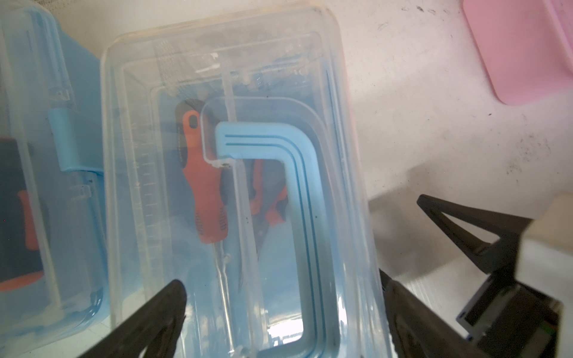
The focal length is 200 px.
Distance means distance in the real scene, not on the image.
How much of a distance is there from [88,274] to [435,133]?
0.353 m

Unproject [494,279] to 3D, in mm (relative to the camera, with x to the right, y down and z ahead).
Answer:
(153, 70, 147)

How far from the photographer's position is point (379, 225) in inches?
8.75

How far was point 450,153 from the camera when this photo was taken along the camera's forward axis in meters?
0.228

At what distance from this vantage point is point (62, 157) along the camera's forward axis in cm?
14.9

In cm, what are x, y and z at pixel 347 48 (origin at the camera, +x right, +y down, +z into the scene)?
(7.5, -14.8, 24.4)

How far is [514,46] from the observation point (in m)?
0.220

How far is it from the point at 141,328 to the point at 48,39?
0.233 metres

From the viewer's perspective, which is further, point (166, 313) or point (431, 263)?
point (431, 263)

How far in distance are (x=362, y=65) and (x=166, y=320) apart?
280mm

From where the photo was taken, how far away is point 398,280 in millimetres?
216

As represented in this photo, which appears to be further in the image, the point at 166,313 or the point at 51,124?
the point at 51,124

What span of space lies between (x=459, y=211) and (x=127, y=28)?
409 millimetres

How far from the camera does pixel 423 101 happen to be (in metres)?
0.235

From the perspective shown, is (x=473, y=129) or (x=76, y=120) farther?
(x=473, y=129)

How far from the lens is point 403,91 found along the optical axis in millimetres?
237

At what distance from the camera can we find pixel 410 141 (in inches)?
9.08
